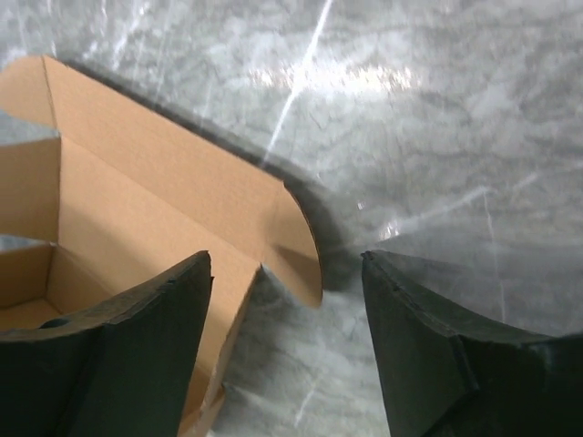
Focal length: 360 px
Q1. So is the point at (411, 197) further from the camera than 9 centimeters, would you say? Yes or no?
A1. Yes.

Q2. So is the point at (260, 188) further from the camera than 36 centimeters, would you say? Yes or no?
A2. No.

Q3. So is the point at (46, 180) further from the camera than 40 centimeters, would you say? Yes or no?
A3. No.

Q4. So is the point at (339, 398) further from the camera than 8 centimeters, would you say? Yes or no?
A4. Yes.

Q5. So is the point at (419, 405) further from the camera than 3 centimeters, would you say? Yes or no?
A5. Yes.

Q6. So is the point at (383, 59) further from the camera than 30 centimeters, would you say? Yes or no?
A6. No.

